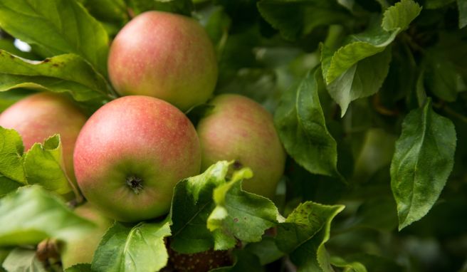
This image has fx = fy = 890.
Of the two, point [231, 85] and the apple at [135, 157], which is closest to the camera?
apple at [135, 157]

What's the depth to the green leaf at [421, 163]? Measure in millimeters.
536

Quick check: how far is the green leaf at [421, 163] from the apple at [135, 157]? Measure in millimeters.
171

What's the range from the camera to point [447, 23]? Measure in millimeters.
585

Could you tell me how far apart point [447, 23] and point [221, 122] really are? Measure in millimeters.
164

